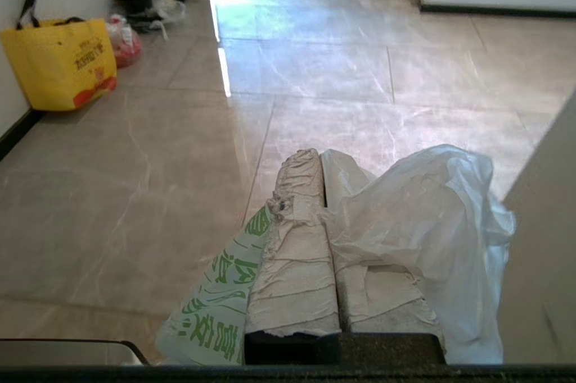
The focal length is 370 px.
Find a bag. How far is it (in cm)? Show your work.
Location: (61, 59)
Opposite edges: (11, 63), (103, 21)
Apparent size = √((103 - 11)² + (63 - 21)²) = 101 px
Actual size ≈ 31.5 cm
Distance from the camera = focal length · actual size / apparent size = 370 · 31.5 / 101 = 115.4 cm
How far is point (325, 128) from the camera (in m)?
1.176
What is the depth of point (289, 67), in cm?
144.0
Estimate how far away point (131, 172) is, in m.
1.043
